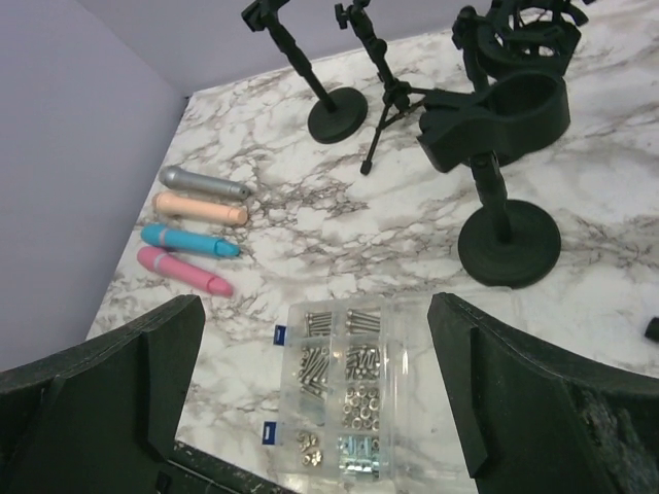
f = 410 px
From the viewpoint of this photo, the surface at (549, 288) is 42.8 cm away.
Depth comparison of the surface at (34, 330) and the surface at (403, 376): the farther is the surface at (34, 330).
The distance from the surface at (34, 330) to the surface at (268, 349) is 49.6 cm.
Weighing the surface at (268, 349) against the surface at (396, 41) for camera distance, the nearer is the surface at (268, 349).
